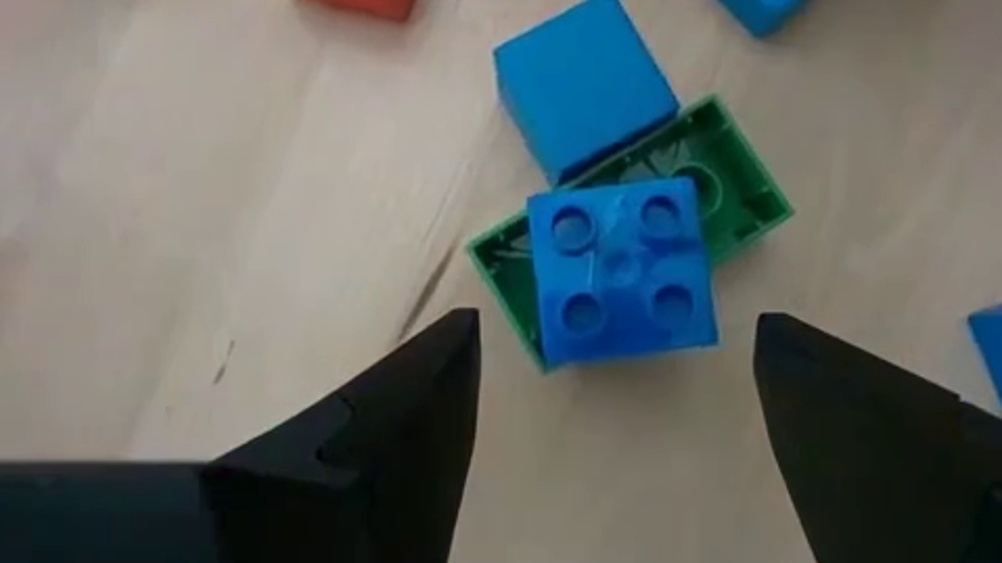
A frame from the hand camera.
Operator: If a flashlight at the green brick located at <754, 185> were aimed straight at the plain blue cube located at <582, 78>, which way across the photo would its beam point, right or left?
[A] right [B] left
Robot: B
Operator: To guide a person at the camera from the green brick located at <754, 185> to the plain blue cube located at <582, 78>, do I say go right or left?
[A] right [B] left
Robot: B
